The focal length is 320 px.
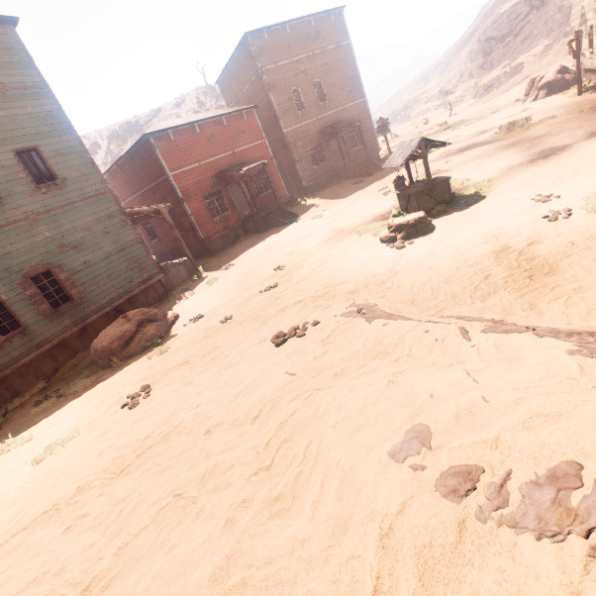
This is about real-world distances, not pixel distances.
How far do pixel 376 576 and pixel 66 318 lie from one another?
1351cm

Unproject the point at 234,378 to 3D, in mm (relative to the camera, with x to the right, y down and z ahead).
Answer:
(-920, 1147, 4553)

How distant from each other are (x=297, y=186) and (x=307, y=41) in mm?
9792

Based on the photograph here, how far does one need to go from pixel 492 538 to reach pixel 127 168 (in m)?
23.0

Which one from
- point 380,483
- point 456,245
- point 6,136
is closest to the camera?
point 380,483

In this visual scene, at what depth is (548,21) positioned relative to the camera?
40.1 m

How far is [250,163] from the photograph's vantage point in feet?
62.1

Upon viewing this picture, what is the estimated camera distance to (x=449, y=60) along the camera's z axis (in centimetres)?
6426

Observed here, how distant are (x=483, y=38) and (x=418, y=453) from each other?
231ft

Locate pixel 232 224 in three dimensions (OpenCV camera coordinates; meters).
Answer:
(-4.17, -4.68, 19.80)

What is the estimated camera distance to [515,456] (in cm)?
127

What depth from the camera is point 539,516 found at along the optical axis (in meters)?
1.06

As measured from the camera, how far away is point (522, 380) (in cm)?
171

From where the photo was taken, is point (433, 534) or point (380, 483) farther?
point (380, 483)

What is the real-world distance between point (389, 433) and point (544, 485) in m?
0.84

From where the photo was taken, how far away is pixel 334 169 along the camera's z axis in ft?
81.9

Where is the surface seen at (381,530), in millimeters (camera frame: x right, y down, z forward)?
(351, 975, 1365)

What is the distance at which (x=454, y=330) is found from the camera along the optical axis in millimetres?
2830

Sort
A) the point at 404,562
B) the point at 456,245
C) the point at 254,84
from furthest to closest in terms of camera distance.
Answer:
the point at 254,84
the point at 456,245
the point at 404,562

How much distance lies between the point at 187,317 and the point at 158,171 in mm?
10512

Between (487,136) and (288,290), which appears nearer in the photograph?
(288,290)

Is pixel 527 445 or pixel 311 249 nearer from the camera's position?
pixel 527 445

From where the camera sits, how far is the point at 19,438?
6.53 meters
